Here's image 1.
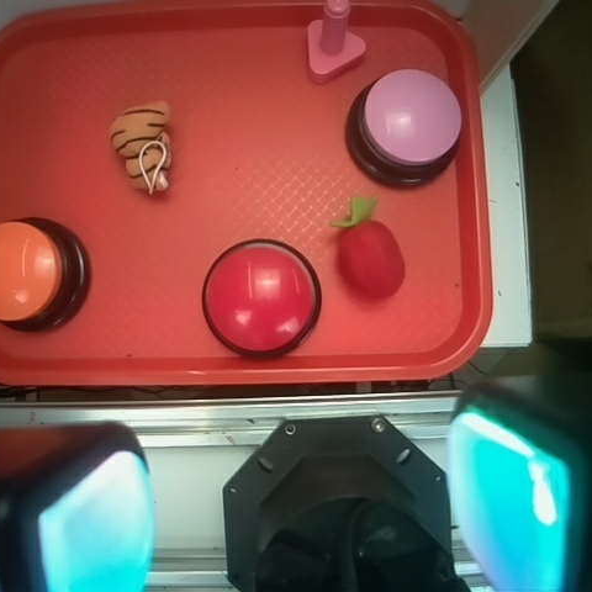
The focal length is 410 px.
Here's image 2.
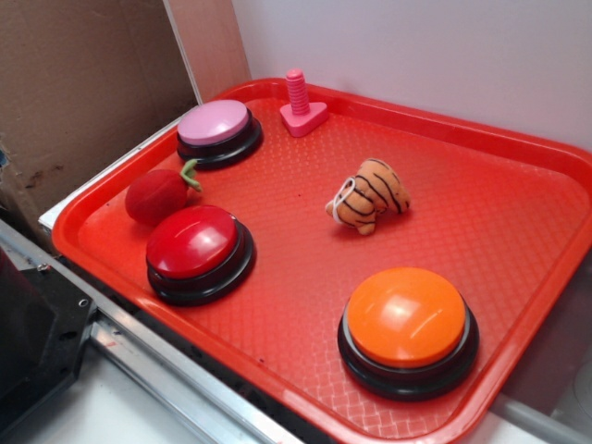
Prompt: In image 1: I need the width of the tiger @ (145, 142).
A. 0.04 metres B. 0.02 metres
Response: A

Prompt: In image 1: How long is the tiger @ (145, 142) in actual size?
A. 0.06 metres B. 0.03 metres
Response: A

